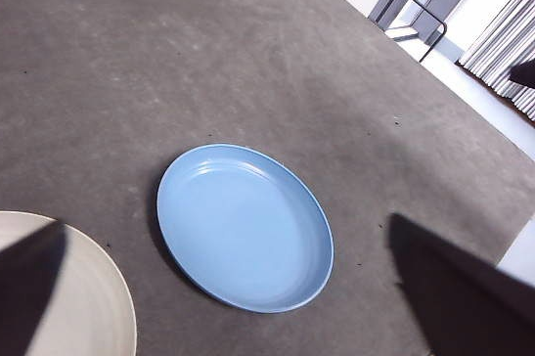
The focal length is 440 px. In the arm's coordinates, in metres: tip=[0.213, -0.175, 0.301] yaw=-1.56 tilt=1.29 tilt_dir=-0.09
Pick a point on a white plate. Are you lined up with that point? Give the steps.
White plate: pixel (88, 321)
Going straight down, the gripper lands: below the picture
Offset right in the picture ≈ -0.025 m
Offset up in the picture ≈ 0.107 m
Picture right, in the arm's axes = (cos(yaw), sin(yaw)) = (cos(-1.56), sin(-1.56)) = (0.011, -1.000)
Picture up, in the arm's axes = (-sin(yaw), cos(yaw)) = (1.000, 0.011)
Move = offset right * picture right + offset up * picture up = -0.025 * (0.011, -1.000) + 0.107 * (1.000, 0.011) = (0.107, 0.026) m
Target = tip + move = (0.213, -0.175) + (0.107, 0.026) = (0.320, -0.149) m
Length of the move = sqrt(0.107^2 + 0.026^2) = 0.110 m
Lined up (within 0.02 m)? 0.110 >= 0.02, so no
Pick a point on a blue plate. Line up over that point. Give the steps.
Blue plate: pixel (245, 228)
Going straight down, the gripper lands: below the picture
Offset right in the picture ≈ 0.113 m
Offset up in the picture ≈ 0.234 m
Picture right, in the arm's axes = (cos(yaw), sin(yaw)) = (cos(-1.56), sin(-1.56)) = (0.011, -1.000)
Picture up, in the arm's axes = (-sin(yaw), cos(yaw)) = (1.000, 0.011)
Move = offset right * picture right + offset up * picture up = 0.113 * (0.011, -1.000) + 0.234 * (1.000, 0.011) = (0.235, -0.110) m
Target = tip + move = (0.213, -0.175) + (0.235, -0.110) = (0.448, -0.285) m
Length of the move = sqrt(0.235^2 + (-0.110)^2) = 0.259 m
Lined up to begin with (within 0.02 m)? 0.259 >= 0.02, so no
